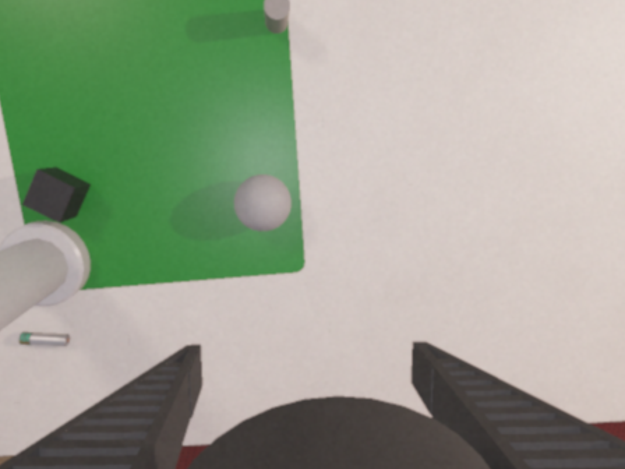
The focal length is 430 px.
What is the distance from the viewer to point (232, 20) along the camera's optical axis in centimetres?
41.7

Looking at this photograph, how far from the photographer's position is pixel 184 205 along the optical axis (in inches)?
17.69

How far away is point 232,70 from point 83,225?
0.743ft

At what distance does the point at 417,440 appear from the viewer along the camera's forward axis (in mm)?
66

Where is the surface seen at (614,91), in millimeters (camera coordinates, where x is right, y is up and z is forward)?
(306, 146, 469)

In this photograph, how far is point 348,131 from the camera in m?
0.451

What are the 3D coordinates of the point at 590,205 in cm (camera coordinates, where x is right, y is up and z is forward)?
(29.7, 3.1, 49.2)

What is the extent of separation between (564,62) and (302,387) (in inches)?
17.45

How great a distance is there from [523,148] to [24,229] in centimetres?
52.4

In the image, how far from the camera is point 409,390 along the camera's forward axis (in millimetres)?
519

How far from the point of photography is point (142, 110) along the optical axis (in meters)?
0.426

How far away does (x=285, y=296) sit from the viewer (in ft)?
1.578

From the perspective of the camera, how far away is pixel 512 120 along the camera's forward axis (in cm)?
46.5

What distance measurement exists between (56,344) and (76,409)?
0.298ft
